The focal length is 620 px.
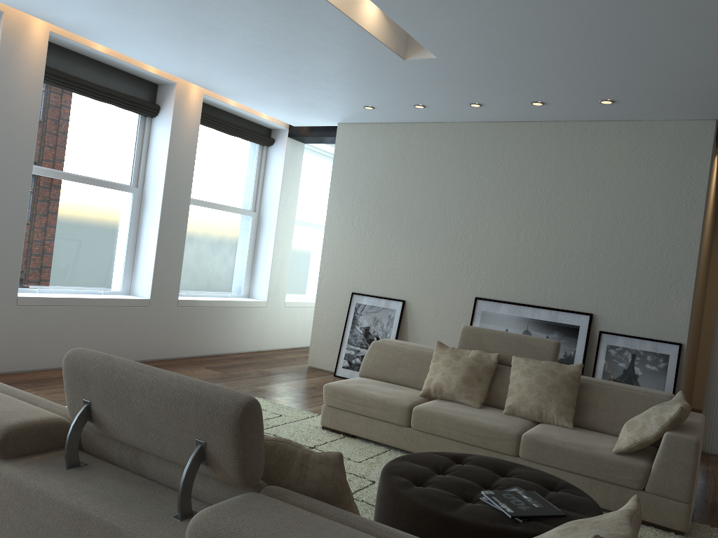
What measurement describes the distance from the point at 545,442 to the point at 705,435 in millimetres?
2755

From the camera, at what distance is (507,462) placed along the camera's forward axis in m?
3.40

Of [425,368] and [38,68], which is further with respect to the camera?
[38,68]

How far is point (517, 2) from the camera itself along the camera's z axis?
12.1 ft

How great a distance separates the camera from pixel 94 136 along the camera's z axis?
6.28 meters

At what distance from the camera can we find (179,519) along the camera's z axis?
5.49 ft

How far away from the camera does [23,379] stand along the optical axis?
17.3 feet

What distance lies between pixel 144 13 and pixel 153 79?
2000mm

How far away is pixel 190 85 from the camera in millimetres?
6789

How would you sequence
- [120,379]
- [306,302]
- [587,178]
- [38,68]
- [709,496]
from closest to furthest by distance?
[120,379], [709,496], [38,68], [587,178], [306,302]

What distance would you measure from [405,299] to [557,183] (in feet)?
6.67

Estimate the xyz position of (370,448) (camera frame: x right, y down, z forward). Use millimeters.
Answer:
(83, 1296, 4480)

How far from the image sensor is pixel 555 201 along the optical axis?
6179 millimetres

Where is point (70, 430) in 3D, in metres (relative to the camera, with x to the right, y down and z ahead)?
(-0.90, 0.50, 1.94)

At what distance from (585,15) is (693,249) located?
275cm

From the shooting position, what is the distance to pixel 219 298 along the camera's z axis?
25.5 feet

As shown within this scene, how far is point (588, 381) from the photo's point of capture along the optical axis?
179 inches

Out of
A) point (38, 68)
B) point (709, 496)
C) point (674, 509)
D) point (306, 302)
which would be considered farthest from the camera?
point (306, 302)

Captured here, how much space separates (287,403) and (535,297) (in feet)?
8.70

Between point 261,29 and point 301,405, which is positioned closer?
point 261,29

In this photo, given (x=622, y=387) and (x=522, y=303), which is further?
(x=522, y=303)

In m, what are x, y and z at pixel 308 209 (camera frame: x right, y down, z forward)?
(-0.77, -0.91, 9.54)

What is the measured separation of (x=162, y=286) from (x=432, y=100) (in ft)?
11.4
